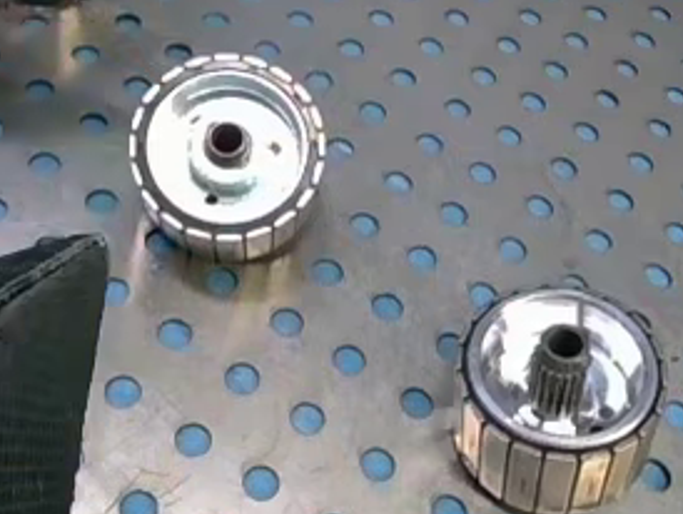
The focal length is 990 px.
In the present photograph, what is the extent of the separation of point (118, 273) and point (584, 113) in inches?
4.81

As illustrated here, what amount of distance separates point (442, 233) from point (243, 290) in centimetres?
4.7

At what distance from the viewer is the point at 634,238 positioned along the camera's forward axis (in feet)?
0.730

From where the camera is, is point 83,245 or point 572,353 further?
point 572,353

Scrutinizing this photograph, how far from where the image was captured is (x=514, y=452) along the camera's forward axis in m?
0.165

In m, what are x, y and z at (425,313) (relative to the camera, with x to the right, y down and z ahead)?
(0.017, 0.011, 0.201)

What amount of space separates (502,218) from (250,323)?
0.208ft

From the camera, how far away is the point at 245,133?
179mm

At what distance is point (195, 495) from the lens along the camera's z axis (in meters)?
0.171

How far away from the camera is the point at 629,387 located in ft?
0.549

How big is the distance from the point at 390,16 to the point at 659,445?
0.406ft

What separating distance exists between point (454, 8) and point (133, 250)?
113 mm

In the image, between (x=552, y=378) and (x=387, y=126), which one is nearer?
(x=552, y=378)

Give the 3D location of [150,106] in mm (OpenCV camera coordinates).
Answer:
(-36, -28, 182)

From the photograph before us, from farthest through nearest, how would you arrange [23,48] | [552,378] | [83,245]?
[23,48], [552,378], [83,245]

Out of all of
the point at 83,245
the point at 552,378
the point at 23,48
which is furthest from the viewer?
the point at 23,48

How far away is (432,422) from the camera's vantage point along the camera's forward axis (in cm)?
18.7

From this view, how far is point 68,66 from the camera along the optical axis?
0.219 metres

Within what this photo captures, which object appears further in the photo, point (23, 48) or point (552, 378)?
point (23, 48)

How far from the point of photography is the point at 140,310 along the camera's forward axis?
189 millimetres

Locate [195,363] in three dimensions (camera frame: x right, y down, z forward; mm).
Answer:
(-27, 20, 185)

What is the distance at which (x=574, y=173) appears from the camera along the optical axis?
0.761 ft

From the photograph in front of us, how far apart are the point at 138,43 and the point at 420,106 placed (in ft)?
0.224
